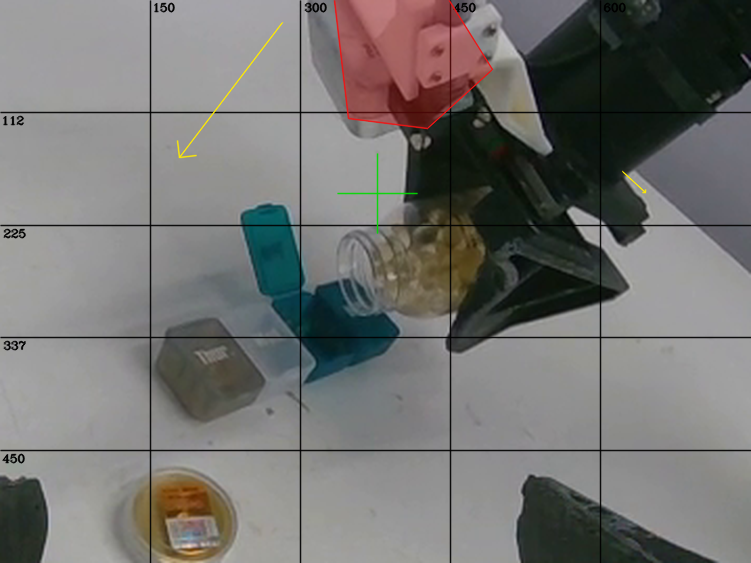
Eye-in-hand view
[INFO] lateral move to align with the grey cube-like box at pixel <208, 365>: left: 2.8 cm
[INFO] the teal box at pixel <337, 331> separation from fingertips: 23.1 cm
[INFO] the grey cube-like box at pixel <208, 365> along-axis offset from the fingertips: 13.4 cm
